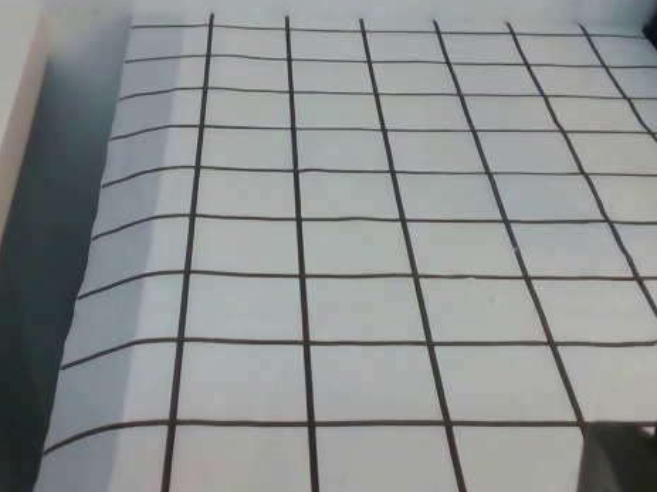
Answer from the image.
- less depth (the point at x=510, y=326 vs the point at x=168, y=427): the point at x=168, y=427
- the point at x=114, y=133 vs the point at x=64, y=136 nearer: the point at x=114, y=133
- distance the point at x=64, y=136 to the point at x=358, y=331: 34.6 cm
